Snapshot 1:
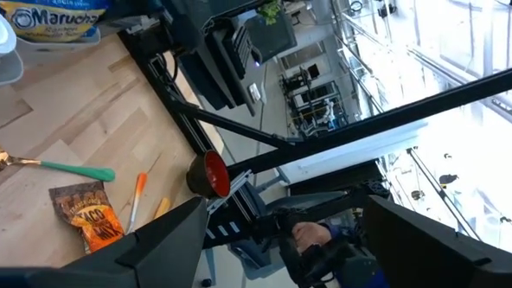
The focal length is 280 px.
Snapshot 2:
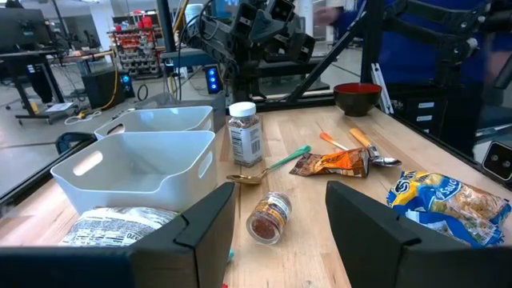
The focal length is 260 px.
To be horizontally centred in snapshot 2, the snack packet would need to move left.
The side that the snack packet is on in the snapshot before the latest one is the left.
